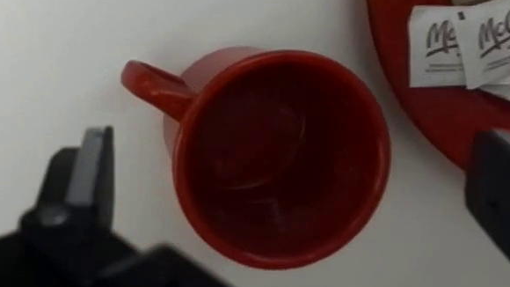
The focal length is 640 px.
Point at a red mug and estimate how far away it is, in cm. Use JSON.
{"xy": [276, 130], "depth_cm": 34.6}
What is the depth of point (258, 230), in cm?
28.8
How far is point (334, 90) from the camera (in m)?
0.277
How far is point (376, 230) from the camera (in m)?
0.369
